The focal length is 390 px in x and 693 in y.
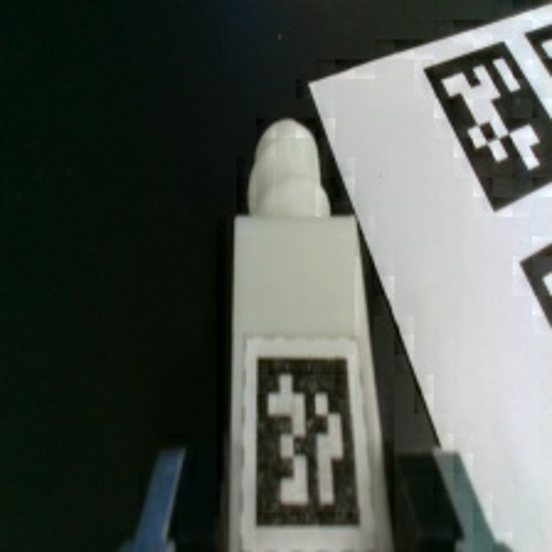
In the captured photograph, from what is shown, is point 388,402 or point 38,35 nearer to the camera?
point 388,402

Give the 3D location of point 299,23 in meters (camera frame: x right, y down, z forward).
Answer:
(0.009, -0.062, 0.173)

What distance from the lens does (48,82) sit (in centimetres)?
14.5

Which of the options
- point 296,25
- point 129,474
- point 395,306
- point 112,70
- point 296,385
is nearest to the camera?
point 296,385

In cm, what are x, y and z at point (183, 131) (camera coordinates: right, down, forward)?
(-3.5, -2.9, 14.3)

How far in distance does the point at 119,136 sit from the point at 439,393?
117 millimetres

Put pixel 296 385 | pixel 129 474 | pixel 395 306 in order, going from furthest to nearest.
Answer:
pixel 395 306 > pixel 129 474 > pixel 296 385

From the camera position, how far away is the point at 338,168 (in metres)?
0.144

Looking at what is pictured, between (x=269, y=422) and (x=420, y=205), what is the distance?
0.089 meters

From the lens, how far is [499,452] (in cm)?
11.2

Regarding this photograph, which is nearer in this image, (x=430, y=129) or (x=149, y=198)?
(x=149, y=198)

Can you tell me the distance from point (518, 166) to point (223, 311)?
12.2 centimetres

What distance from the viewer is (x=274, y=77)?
15.8cm

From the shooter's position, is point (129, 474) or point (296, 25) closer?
point (129, 474)

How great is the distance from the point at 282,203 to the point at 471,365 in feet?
0.222

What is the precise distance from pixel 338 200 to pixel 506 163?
7.1cm

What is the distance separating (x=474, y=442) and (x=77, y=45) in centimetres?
16.1

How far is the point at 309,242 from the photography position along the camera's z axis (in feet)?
0.299

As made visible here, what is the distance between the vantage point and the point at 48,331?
0.111 meters

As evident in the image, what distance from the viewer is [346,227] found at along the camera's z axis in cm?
9.3

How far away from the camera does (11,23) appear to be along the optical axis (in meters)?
0.154

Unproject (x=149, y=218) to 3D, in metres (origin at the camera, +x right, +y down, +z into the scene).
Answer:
(-0.043, -0.010, 0.128)

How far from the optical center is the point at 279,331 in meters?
0.084
